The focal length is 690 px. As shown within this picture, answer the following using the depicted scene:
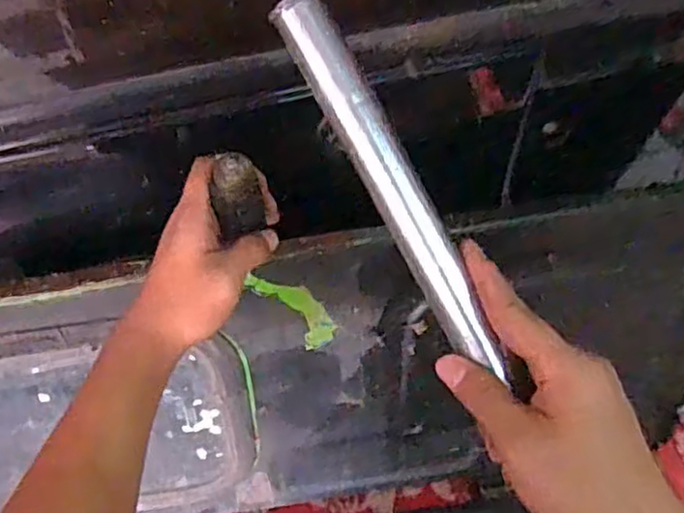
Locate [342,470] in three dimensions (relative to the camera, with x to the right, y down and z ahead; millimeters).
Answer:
(0, 239, 751)

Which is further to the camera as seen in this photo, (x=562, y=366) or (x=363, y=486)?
(x=363, y=486)

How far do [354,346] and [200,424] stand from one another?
170 millimetres

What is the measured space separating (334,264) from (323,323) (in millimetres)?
61

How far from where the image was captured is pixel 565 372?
0.325 metres

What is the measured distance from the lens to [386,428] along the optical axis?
70.6 centimetres

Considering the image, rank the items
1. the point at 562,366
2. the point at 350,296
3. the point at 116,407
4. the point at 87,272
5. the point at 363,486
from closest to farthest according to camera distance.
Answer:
the point at 562,366
the point at 116,407
the point at 87,272
the point at 350,296
the point at 363,486

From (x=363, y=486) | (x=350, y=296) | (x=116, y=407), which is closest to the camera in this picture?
(x=116, y=407)

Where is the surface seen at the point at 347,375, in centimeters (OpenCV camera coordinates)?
(0.4, 11.3, 64.5)

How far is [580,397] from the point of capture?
32.3 cm

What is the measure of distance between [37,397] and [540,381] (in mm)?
440

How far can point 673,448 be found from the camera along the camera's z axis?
0.825m

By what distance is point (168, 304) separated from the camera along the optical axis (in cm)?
40.6

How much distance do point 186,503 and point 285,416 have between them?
162mm

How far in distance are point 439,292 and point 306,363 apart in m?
0.294

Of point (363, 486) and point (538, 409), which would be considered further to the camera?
point (363, 486)

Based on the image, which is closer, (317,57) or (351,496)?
(317,57)

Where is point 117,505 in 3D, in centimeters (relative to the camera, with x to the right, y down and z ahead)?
(-12.7, 14.1, 36.5)

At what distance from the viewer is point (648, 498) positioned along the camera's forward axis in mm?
314

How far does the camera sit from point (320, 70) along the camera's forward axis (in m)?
0.344

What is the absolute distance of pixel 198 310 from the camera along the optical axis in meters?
0.414

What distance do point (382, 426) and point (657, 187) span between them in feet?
1.102

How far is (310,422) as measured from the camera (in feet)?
2.232
